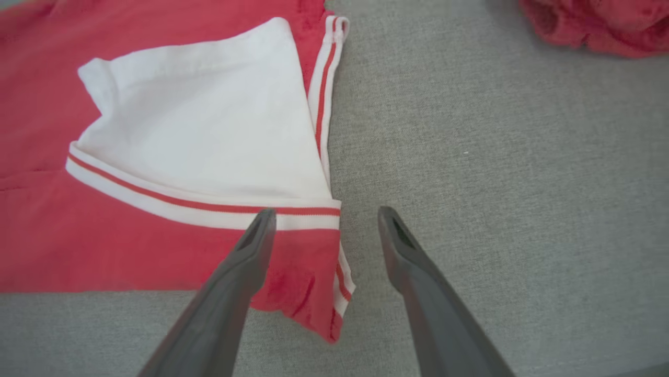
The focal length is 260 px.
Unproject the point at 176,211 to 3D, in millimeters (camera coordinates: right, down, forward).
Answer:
(-93, 1, 149)

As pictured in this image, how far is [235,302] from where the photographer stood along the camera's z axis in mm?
72

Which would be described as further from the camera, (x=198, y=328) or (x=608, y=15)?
(x=608, y=15)

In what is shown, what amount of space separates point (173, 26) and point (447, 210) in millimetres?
210

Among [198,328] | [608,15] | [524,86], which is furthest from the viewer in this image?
[524,86]

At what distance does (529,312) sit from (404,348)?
0.07 metres

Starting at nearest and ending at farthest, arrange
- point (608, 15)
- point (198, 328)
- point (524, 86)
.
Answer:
1. point (198, 328)
2. point (608, 15)
3. point (524, 86)

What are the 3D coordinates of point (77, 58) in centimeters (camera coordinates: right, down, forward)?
(-18.9, -11.0, 17.7)

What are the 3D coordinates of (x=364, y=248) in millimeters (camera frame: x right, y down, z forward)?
(16, 22, 140)

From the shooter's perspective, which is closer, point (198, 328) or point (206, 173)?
point (198, 328)

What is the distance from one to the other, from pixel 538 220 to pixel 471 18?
131 millimetres

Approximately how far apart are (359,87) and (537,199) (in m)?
0.12

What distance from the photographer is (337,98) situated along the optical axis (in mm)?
154

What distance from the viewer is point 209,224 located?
5.79 inches

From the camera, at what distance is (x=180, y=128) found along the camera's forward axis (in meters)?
0.16

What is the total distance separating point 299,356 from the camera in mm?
137

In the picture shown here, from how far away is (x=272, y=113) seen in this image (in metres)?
0.16

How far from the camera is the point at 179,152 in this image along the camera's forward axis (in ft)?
0.51

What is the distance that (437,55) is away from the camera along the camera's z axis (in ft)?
0.51

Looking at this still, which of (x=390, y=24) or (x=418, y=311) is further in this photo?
(x=390, y=24)

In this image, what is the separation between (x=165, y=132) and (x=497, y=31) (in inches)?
8.49

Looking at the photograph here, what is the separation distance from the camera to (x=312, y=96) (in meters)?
0.15

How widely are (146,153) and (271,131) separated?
79 mm
